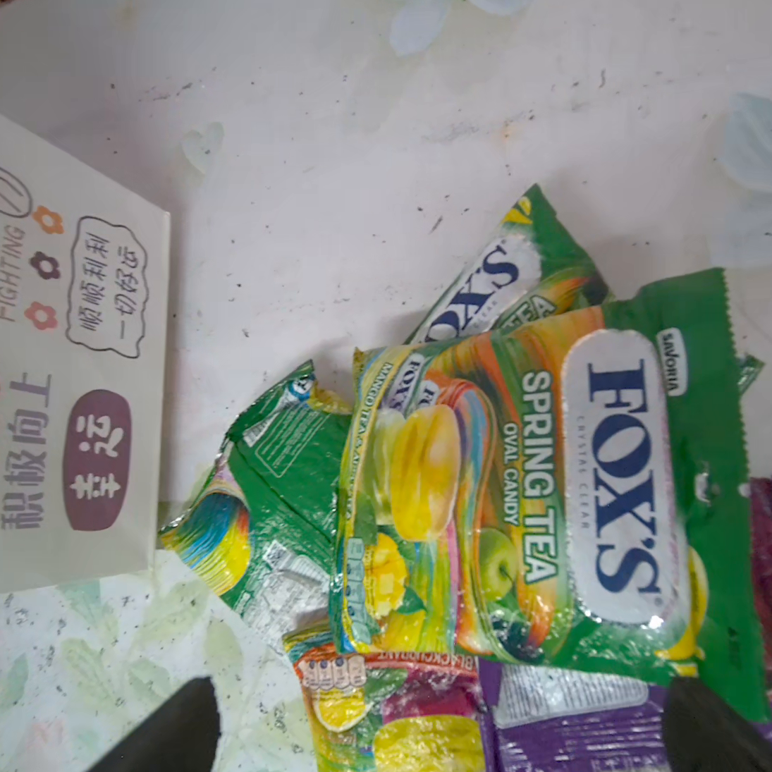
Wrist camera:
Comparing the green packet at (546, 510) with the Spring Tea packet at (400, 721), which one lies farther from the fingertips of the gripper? the Spring Tea packet
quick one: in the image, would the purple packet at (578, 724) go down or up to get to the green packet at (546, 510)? up
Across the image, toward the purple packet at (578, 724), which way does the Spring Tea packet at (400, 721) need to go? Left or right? right
